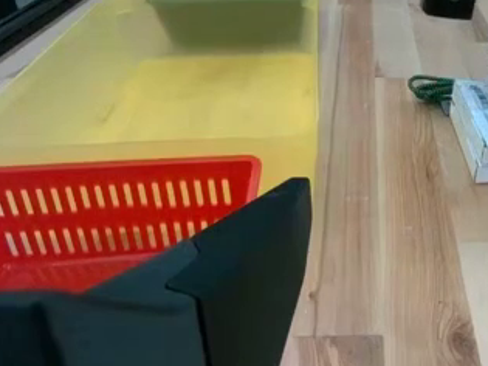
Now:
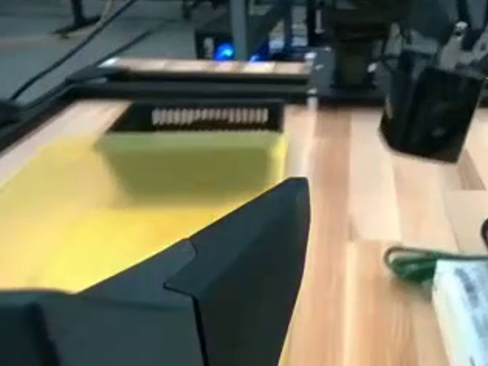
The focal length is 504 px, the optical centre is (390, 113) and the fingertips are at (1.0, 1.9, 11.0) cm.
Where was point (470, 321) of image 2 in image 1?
[482, 117]
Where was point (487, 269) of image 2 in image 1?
out of view
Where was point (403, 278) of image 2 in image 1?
[424, 100]
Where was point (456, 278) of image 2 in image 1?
[470, 91]
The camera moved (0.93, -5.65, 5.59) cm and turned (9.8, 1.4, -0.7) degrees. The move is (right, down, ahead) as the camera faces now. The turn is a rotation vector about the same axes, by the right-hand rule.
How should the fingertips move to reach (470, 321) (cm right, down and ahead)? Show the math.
Match in image 1: (482, 117)
Lens distortion: small
Corrected for the turn = (482, 117) rotated by (-9.8, -1.4, 0.7) degrees = (470, 205)
Shift in y = 205 - 321 = -116 px
Pixels from centre = 205 - 113 = 92 px
Depth = (focal length · move down - pixels from centre · move ahead) / shift = (504 · (-5.65) - 92 · 5.59) / (-116) = (-2847.6 - 514.28) / (-116) = -3361.88 / (-116) = 29.0 cm
Right of the camera = (x - centre x) · depth / focal length = (470 - 390) · 29.0 / 504 = 4.6 cm
Down from the camera = (y - centre y) · depth / focal length = (321 - 113) · 29.0 / 504 = 12.0 cm
Offset = (right, down, depth) - fingertips = (4.6, 12.0, 29.0) - (1.0, 1.9, 11.0) = (3.6, 10.1, 18.0) cm
Is that point where the fingertips would close? no
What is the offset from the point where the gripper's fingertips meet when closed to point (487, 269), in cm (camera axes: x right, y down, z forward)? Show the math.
Match in image 1: out of view, so can't triangulate
Estimated depth ≈ 33.0 cm
Right of the camera = (x - centre x) · depth / focal length = (487 - 390) · 33.0 / 504 = 6.4 cm
Down from the camera = (y - centre y) · depth / focal length = (269 - 113) · 33.0 / 504 = 10.2 cm
Offset = (right, down, depth) - fingertips = (6.4, 10.2, 33.0) - (1.0, 1.9, 11.0) = (5.4, 8.3, 22.0) cm
Is that point where the fingertips would close? no
